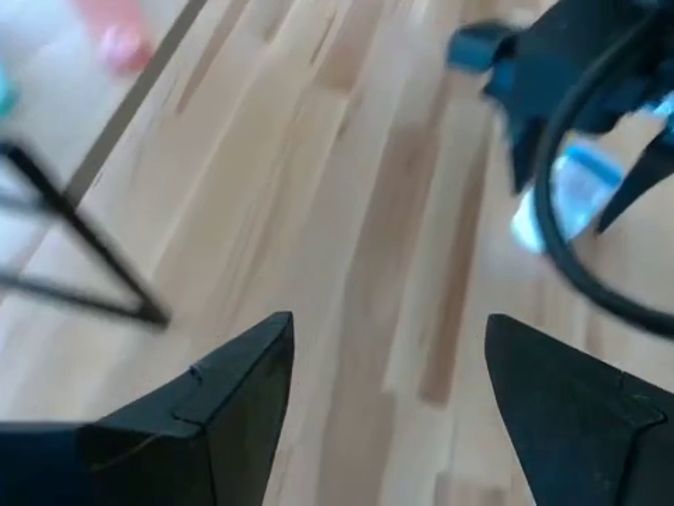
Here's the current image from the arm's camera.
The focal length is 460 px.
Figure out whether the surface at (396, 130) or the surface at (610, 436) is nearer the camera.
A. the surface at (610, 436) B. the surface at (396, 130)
A. the surface at (610, 436)
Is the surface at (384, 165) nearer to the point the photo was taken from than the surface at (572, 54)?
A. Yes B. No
B. No
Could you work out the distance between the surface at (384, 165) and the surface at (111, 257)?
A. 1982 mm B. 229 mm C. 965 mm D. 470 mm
B. 229 mm
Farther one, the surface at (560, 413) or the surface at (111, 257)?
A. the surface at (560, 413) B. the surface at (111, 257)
B. the surface at (111, 257)
